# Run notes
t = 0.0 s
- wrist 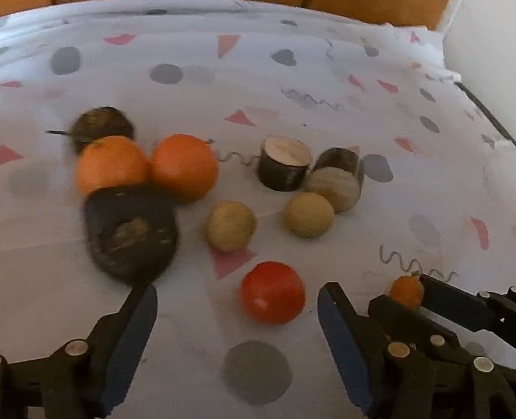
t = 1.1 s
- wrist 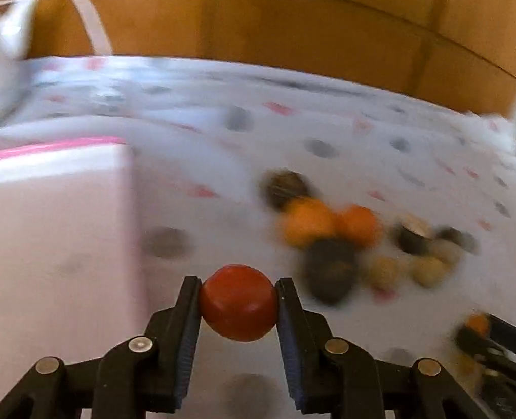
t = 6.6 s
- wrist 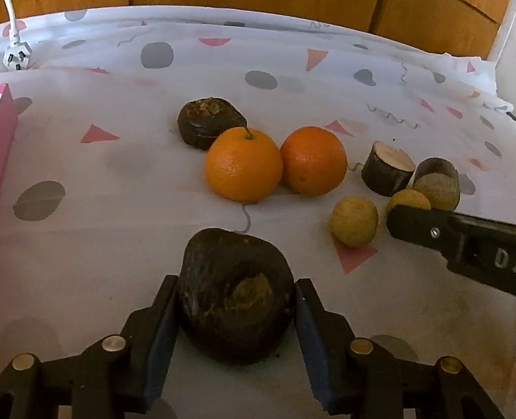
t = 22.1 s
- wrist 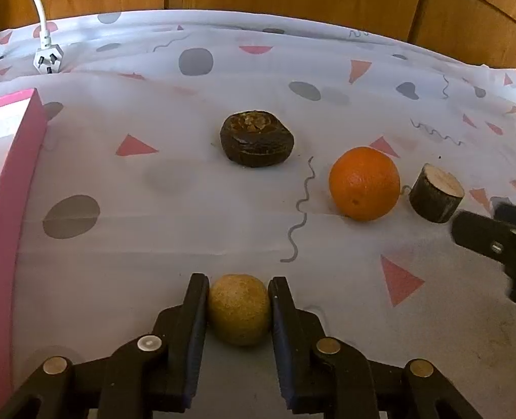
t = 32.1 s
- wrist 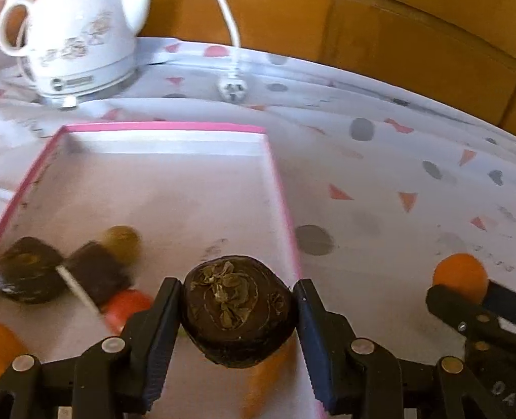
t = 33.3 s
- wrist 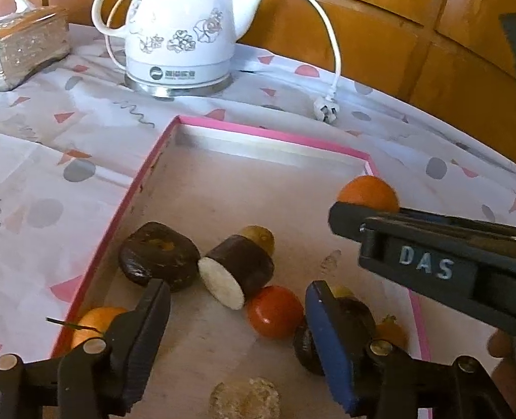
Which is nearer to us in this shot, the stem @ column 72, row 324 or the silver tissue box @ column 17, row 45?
stem

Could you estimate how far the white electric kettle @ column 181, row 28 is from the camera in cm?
30.4

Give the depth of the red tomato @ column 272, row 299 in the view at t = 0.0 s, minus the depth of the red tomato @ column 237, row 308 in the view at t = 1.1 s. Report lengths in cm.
2.9

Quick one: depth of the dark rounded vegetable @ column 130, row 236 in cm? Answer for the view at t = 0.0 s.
13.0

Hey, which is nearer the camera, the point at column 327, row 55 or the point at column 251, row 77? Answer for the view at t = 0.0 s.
point at column 251, row 77

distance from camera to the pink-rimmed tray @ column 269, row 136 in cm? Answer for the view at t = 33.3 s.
27.8

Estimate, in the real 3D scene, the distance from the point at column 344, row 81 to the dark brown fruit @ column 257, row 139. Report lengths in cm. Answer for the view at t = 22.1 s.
17.0

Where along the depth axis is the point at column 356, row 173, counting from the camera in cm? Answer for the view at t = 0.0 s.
18.5

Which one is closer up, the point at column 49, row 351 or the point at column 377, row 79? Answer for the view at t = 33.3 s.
point at column 49, row 351

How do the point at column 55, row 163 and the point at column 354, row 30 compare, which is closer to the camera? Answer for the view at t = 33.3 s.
point at column 55, row 163

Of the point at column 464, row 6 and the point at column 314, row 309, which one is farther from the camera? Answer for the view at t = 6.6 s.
point at column 464, row 6

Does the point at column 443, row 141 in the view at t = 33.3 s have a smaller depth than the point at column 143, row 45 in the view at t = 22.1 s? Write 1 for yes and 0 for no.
0

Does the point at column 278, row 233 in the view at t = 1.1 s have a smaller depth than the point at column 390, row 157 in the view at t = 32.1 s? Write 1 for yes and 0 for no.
1

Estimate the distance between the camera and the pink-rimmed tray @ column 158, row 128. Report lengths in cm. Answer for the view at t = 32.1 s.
25.2

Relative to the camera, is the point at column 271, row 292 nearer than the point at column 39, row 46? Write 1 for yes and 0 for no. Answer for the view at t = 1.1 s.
1

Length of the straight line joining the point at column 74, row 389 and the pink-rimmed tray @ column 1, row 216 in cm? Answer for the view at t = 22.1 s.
8.4

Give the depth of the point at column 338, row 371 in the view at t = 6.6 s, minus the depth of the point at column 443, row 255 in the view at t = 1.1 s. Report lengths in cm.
-17.4

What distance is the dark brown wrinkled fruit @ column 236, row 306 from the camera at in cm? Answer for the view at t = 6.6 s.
9.8

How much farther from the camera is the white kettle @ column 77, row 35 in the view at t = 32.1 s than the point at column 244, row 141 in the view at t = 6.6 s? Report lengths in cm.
11.5

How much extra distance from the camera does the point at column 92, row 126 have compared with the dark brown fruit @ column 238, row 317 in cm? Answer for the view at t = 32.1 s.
14.1

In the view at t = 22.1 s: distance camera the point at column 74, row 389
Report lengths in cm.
6.0

